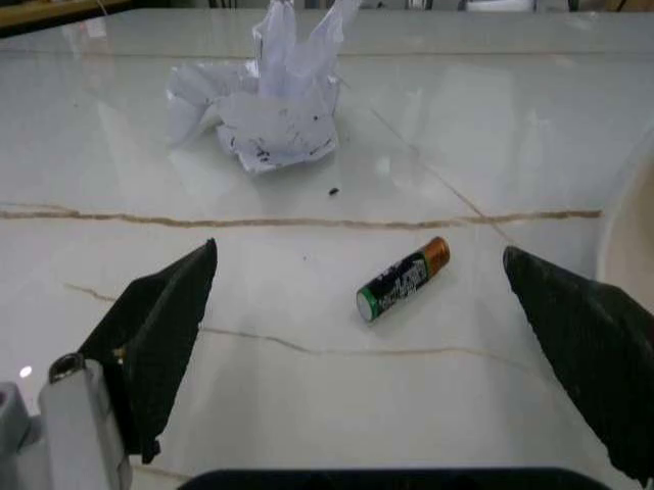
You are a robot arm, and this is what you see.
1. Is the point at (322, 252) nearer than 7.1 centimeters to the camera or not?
no
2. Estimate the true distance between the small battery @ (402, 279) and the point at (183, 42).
0.537 meters
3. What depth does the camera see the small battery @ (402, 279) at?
0.132 meters
